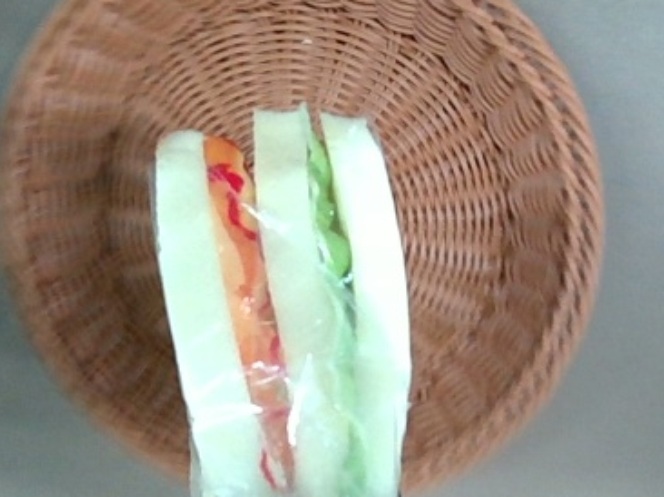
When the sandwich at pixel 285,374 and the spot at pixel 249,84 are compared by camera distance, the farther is the spot at pixel 249,84.
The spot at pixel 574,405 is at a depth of 395 mm.
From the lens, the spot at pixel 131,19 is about 338 mm away.
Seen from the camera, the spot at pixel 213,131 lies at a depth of 367 mm.
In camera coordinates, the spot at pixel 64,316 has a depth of 374 mm.
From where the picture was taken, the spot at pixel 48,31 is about 324 mm away.
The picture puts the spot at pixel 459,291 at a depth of 372 mm.
